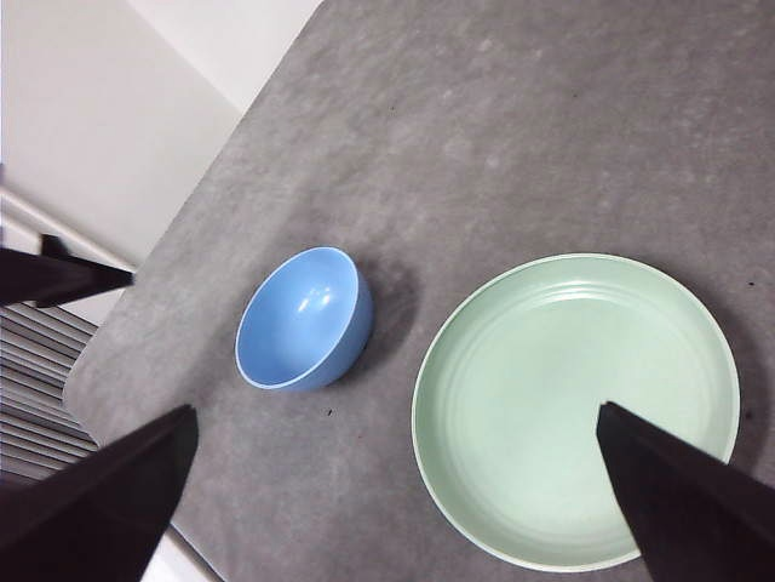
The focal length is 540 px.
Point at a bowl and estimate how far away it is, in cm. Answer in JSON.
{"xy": [304, 317], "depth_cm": 52.7}
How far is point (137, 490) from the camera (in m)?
0.099
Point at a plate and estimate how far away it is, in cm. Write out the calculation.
Pixel: (577, 405)
Edge pixels: (456, 528), (684, 288)
Apparent size = sqrt((684 - 456)^2 + (528 - 288)^2) = 331 px
Physical size: about 19.7 cm
Distance = focal length * physical size / apparent size = 540 * 19.7 / 331 = 32.1 cm
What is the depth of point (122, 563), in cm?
9.6
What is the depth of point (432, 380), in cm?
39.0
